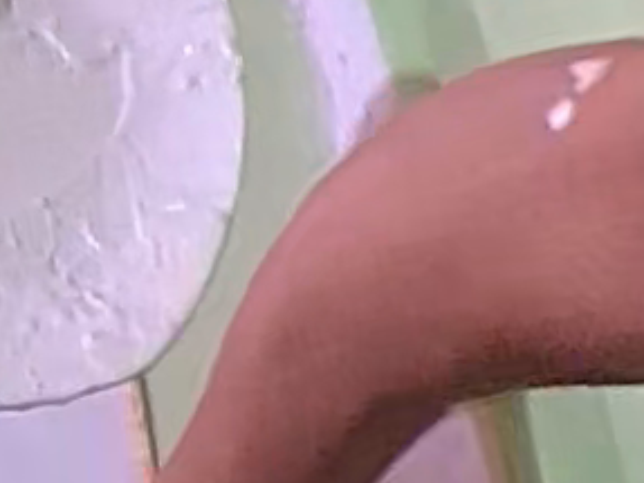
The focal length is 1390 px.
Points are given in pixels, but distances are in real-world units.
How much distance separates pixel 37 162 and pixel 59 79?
38 mm

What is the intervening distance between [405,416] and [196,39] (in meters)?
0.281

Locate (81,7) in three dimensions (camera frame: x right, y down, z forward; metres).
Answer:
(-0.091, -0.089, 0.520)

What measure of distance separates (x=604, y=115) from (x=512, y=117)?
0.013m

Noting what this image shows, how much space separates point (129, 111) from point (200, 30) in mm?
41

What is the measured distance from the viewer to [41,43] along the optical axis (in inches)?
19.85

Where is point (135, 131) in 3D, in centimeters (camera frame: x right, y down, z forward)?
(-6.6, -3.9, 49.1)

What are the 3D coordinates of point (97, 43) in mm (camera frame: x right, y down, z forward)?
(-83, -74, 513)

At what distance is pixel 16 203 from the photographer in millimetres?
466

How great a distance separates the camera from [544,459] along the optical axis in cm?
51.4

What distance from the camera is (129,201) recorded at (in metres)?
0.474

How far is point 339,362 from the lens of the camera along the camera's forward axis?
21.9cm

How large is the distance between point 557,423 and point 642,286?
0.321 m

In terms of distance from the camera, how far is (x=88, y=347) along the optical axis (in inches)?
17.09

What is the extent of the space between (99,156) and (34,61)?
4.9cm

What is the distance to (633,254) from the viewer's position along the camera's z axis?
0.184 m

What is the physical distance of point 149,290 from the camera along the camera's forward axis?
0.450m

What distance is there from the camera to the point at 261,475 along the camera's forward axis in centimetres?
26.0
